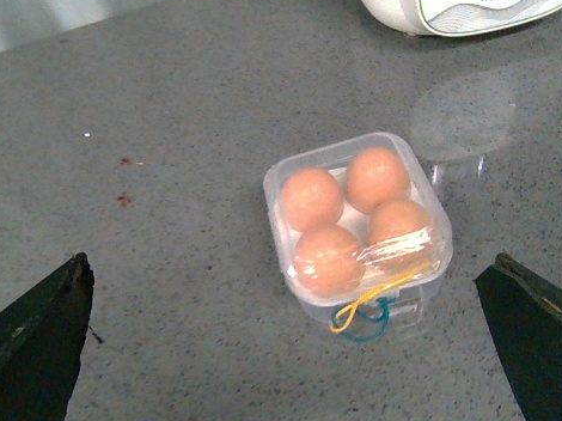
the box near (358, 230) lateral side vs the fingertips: Right.
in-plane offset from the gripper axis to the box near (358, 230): Right by 6.1 centimeters, down by 10.3 centimeters.
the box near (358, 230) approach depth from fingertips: 15.0 centimeters.
